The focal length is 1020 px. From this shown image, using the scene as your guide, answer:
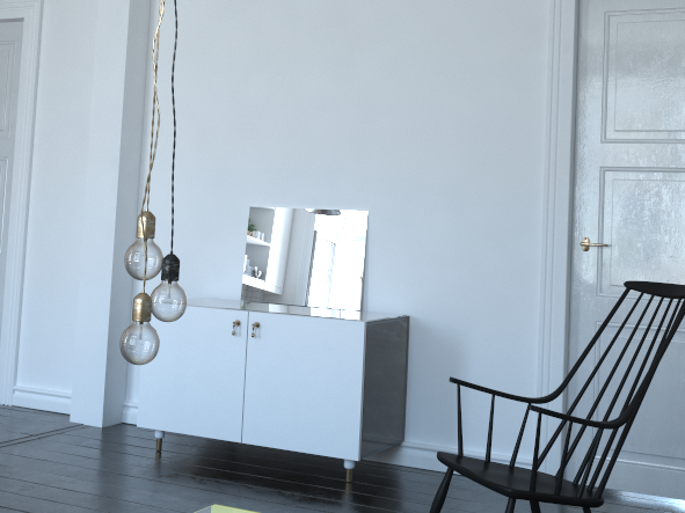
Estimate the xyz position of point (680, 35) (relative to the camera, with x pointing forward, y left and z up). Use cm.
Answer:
(461, -155, 101)

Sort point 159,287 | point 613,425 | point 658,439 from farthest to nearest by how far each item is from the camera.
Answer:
point 658,439 > point 613,425 > point 159,287

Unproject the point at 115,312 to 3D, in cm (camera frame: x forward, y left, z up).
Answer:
(570, 126, -30)

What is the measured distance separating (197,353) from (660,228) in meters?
2.25

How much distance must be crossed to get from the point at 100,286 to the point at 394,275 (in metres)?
1.69

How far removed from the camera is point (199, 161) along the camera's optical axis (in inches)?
222

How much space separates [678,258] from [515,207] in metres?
0.77

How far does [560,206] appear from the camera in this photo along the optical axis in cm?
477

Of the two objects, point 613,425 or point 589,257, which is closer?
point 613,425

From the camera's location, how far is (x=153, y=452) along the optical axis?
515 centimetres

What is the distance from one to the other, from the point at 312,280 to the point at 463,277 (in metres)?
0.80

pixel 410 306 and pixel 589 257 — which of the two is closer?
pixel 589 257

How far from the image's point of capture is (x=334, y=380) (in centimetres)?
467

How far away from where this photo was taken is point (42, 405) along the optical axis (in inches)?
239

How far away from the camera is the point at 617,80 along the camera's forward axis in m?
4.73

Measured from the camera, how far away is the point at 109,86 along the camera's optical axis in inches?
223

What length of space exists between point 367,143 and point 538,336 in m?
1.29

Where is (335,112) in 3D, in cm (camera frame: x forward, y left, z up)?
(529, 4, 75)

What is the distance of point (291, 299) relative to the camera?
5344mm

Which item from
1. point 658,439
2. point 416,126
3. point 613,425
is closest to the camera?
point 613,425

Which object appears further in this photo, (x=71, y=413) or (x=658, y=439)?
(x=71, y=413)

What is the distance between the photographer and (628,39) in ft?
15.4

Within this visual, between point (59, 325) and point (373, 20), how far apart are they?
8.50ft
